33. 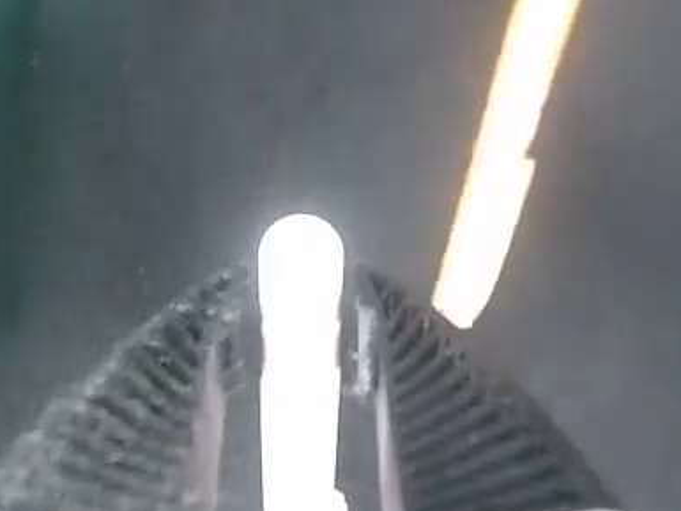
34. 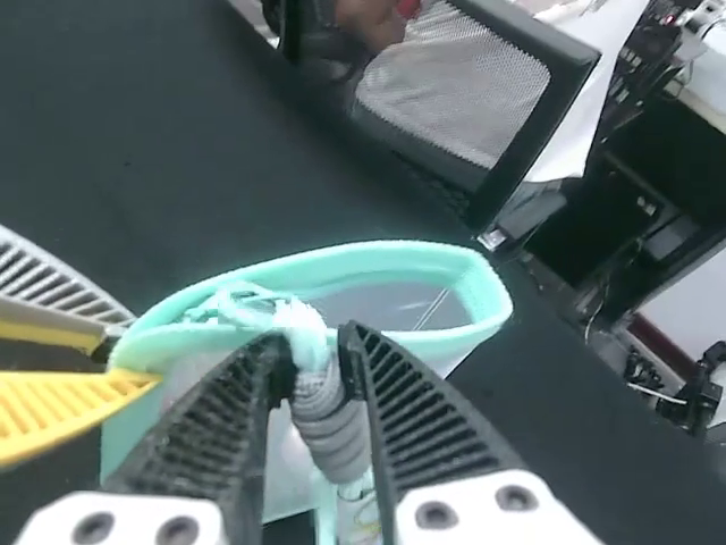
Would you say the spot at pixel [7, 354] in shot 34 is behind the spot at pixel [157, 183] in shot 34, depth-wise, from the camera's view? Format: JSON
{"value": false}
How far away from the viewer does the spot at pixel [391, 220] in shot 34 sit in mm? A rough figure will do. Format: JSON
{"value_mm": 472}
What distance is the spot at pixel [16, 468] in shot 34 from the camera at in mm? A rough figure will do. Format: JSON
{"value_mm": 262}
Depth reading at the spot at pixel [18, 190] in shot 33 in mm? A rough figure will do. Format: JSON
{"value_mm": 205}
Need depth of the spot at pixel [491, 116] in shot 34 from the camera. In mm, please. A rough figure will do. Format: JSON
{"value_mm": 547}
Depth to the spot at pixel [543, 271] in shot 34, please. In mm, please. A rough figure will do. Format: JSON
{"value_mm": 1425}
